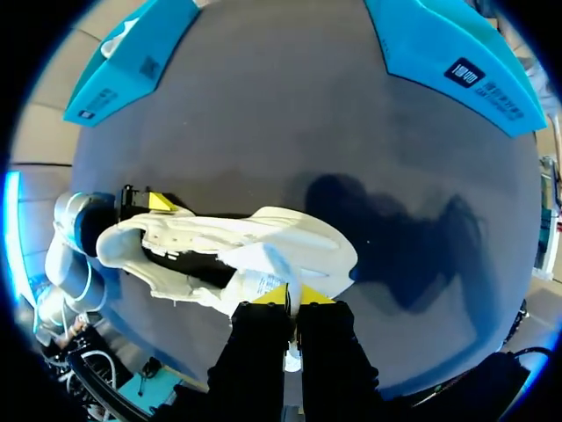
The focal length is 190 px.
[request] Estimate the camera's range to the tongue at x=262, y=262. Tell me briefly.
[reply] The range from the camera to the tongue at x=262, y=262 is 119 millimeters.
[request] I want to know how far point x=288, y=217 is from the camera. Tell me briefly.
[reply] Along the camera's viewing axis, point x=288, y=217 is 195 millimeters out.
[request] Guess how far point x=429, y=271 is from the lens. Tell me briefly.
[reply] The range from the camera to point x=429, y=271 is 201 millimeters.
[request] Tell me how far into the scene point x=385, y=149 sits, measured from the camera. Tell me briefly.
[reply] The estimated depth of point x=385, y=149 from the camera is 197 millimeters.
